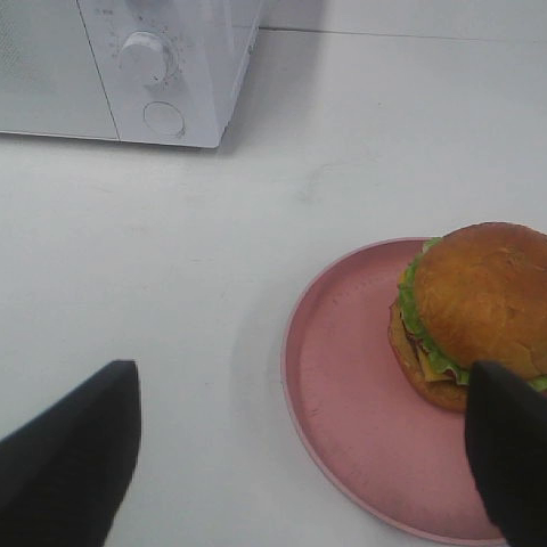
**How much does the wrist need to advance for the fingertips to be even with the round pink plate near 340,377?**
Roughly 23.0 cm ahead of the tips.

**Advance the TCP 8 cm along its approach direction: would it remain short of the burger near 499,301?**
Yes

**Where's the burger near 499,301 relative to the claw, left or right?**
Confirmed: right.

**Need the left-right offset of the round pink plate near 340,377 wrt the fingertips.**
2.8 cm right to line up with the round pink plate near 340,377.

